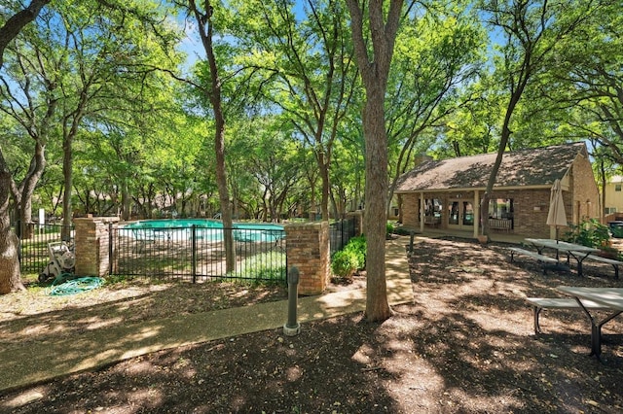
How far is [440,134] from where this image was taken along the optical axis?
75.1 feet

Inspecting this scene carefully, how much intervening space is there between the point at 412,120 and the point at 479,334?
13561 millimetres

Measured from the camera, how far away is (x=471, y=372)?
3039 mm

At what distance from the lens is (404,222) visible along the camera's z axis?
20.0 metres

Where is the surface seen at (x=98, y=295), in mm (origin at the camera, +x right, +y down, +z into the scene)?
(-4464, 1869, 5723)

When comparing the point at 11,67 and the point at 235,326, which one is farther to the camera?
the point at 11,67

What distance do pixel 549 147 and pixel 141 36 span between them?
2047 centimetres

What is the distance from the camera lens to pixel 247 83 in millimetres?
9188

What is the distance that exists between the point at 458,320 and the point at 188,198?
36.3 metres

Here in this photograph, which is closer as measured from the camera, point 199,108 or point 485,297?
point 485,297

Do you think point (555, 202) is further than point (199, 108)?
No

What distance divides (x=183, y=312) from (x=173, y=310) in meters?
0.24

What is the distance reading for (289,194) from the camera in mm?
34188

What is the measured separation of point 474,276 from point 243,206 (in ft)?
104

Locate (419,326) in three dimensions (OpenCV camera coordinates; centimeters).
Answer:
(164, 182, 415)

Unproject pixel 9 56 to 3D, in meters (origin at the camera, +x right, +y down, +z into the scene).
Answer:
(-12.25, -6.10, 11.05)

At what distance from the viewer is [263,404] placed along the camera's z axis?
8.50 feet

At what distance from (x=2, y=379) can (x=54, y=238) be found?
45.1 ft

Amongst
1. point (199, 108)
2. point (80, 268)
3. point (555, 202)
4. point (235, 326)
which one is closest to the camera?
point (235, 326)

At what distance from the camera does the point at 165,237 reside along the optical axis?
50.7ft

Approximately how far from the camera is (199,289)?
6.11m

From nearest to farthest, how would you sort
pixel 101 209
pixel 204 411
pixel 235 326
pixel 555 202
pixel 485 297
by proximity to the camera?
pixel 204 411 → pixel 235 326 → pixel 485 297 → pixel 555 202 → pixel 101 209

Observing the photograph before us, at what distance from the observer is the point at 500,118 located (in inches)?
598
